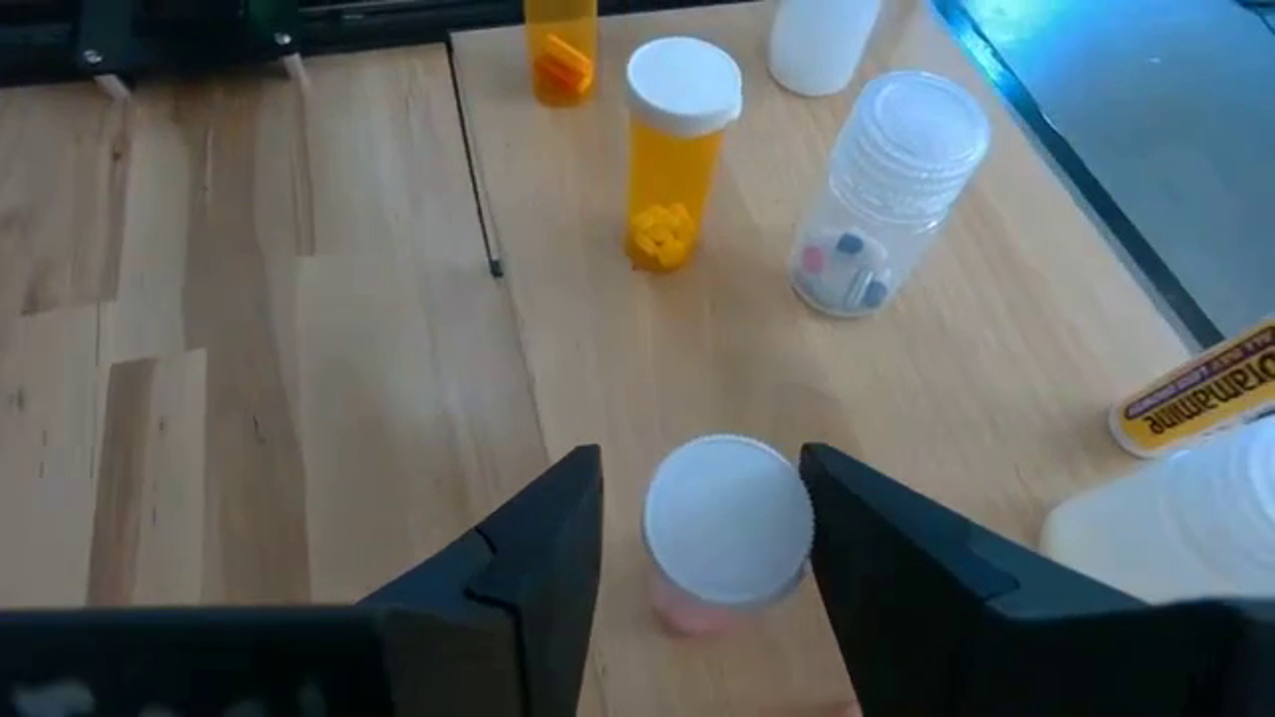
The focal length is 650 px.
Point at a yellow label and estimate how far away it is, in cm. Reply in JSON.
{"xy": [1196, 399], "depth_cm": 15.8}
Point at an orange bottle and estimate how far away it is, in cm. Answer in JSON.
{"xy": [674, 148], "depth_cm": 15.0}
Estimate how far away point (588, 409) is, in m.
0.17
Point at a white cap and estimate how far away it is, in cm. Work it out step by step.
Position in the image: (728, 522)
Edge pixels: (644, 520), (811, 520)
Size in the image = 811 - 644 = 167 px
Real size ≈ 2.5 cm
Distance = focal length × real size / size in the image = 650 × 2.5 / 167 = 9.7 cm
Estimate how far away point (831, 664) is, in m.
0.15
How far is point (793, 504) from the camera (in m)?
0.10
